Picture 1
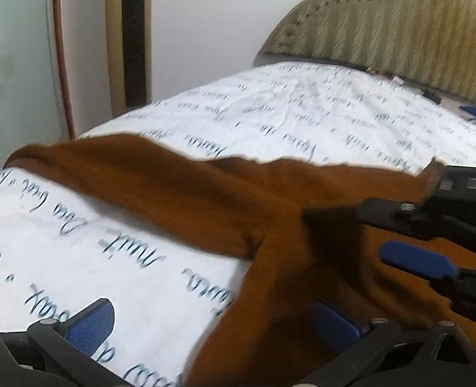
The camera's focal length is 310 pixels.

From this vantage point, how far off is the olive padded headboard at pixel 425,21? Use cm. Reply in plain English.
About 99.2 cm.
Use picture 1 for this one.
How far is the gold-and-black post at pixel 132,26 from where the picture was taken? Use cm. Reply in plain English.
73.8 cm or so.
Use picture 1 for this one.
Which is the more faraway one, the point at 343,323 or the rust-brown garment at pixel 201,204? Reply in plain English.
The rust-brown garment at pixel 201,204, it's more distant.
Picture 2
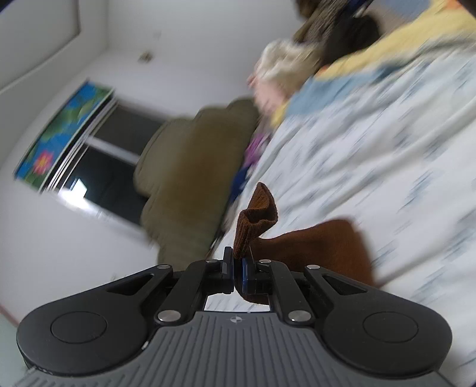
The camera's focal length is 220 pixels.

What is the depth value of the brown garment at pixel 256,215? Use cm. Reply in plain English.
Approximately 13.4 cm.
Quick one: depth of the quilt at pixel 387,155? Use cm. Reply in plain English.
Estimated at 17.2 cm.
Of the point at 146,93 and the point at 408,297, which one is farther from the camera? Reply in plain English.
That's the point at 146,93.
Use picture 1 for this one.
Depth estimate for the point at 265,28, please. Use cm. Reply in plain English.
102.3 cm from the camera.
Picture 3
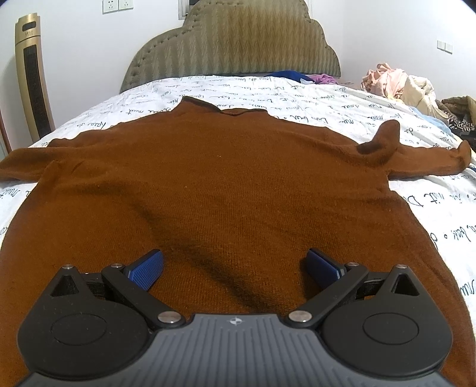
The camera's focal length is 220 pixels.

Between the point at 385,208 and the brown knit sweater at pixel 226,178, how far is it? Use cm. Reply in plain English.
roughly 15.8 cm
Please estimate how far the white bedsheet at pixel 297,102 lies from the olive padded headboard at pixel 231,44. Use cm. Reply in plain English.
Best guess: 102.7 cm.
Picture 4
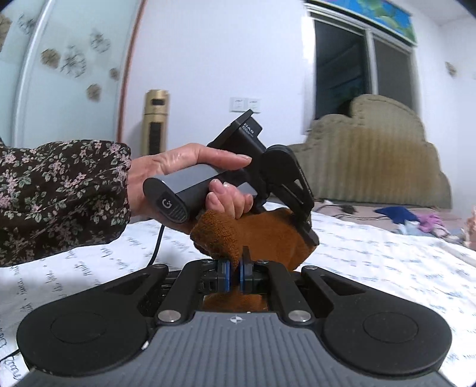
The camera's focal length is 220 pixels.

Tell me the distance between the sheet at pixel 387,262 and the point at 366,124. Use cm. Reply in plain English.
Somewhere around 119.9 cm.
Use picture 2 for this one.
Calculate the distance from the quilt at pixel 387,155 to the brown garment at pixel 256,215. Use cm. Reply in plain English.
About 14.6 cm, straight-line.
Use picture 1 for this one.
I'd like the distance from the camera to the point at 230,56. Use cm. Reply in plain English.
Roughly 106.8 cm from the viewpoint.
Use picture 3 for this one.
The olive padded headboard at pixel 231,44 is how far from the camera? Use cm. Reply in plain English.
The depth is 118.5 cm.
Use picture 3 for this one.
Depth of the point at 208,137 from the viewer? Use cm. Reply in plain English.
It's roughly 28.9 cm from the lens.
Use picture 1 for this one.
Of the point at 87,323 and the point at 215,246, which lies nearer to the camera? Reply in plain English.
The point at 87,323 is nearer the lens.
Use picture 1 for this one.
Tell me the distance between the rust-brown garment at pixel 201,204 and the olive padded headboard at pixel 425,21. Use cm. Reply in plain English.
Around 136.1 cm, point to point.
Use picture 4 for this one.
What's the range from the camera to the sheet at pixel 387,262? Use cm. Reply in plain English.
It's 38.6 cm away.
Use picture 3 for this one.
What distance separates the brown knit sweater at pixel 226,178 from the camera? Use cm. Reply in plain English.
Estimated at 21.3 cm.
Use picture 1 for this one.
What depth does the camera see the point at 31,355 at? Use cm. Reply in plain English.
I'd estimate 7.1 cm.
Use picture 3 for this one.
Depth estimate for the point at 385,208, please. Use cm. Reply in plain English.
The camera is 17.9 cm from the point at 385,208.
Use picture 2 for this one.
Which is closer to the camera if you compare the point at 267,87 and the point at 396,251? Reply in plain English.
The point at 396,251 is nearer.
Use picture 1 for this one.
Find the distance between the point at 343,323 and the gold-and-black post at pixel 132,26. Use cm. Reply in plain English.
Around 88.1 cm, point to point.
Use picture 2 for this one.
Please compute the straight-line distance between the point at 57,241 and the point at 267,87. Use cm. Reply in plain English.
It's about 171.8 cm.
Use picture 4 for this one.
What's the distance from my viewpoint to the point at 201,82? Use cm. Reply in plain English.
Around 114.5 cm.
